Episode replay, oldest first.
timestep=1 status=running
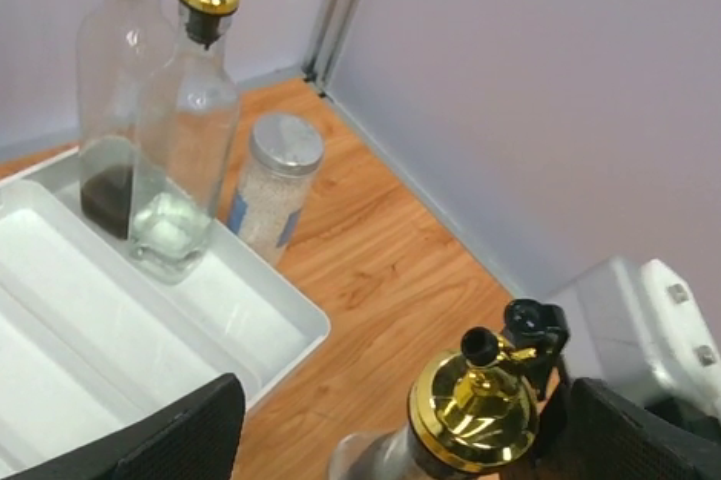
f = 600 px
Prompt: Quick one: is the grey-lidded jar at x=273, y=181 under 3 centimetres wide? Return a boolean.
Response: False

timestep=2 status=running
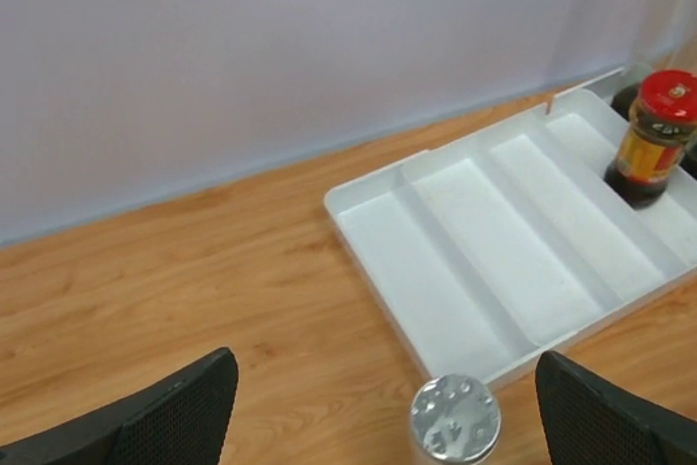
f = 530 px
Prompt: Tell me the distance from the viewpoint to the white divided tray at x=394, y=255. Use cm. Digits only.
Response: 57

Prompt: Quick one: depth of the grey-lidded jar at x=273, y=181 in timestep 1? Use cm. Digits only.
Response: 47

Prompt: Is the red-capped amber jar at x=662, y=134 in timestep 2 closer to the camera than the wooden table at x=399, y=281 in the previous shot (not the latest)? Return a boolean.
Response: True

